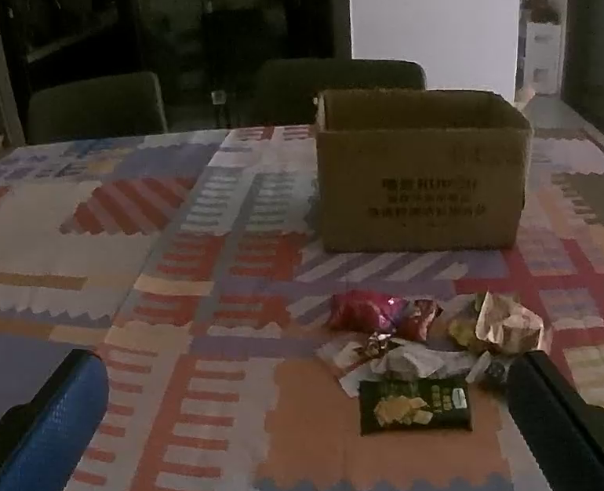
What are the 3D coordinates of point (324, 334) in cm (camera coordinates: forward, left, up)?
(45.4, -2.1, -8.5)

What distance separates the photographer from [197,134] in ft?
3.112

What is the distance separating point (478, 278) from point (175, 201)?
44.9cm

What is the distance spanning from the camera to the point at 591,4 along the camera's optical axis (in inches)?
106.89

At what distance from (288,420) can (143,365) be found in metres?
0.152

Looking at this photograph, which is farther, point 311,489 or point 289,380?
point 289,380

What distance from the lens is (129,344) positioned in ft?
1.497

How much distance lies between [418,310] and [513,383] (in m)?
0.348

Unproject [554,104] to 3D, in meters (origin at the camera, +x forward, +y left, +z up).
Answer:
(3.281, -1.971, 1.076)

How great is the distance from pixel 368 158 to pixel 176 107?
5.129 ft

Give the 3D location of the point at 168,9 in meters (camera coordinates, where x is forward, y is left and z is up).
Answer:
(1.634, 0.515, 0.893)

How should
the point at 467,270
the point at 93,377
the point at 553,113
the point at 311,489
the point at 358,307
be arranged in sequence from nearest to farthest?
the point at 93,377 → the point at 311,489 → the point at 358,307 → the point at 467,270 → the point at 553,113

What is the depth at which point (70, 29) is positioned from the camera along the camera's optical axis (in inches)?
69.74

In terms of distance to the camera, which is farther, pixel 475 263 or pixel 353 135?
pixel 475 263

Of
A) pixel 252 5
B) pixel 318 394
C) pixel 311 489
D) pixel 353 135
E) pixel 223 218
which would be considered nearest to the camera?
pixel 311 489

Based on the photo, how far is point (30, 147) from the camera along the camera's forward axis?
102.0 cm

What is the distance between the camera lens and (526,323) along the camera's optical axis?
0.382 meters

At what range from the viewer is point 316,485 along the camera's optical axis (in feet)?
1.054

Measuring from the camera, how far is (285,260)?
559 mm

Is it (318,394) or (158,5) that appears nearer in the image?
(318,394)

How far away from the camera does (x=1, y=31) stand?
1674 mm

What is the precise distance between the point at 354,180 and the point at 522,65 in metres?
3.603

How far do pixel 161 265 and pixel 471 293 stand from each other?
358mm
